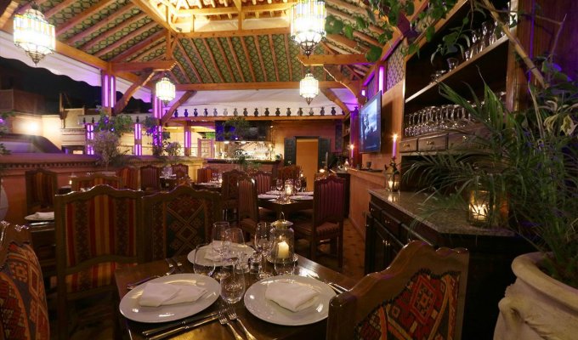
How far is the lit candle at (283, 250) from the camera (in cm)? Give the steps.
Edges: (283, 240), (283, 258)
Actual size ≈ 7.8 cm
Size in pixels = 258 − 240 = 18 px
Focal length ≈ 270 px
Distance = focal length × actual size / size in pixels = 270 × 7.8 / 18 = 117.0 cm
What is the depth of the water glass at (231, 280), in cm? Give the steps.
Edges: (231, 261), (234, 303)
Actual size ≈ 14.6 cm
Size in pixels = √((234 − 231)² + (303 − 261)²) = 42 px
Distance = focal length × actual size / size in pixels = 270 × 14.6 / 42 = 93.9 cm
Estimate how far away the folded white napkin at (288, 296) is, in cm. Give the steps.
Edges: (265, 289), (315, 301)
Actual size ≈ 16.9 cm
Size in pixels = √((315 − 265)² + (301 − 289)²) = 51 px
Distance = focal length × actual size / size in pixels = 270 × 16.9 / 51 = 89.5 cm
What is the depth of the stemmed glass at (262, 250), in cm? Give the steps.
Edges: (262, 221), (263, 278)
Actual size ≈ 27.6 cm
Size in pixels = √((263 − 262)² + (278 − 221)²) = 57 px
Distance = focal length × actual size / size in pixels = 270 × 27.6 / 57 = 130.7 cm
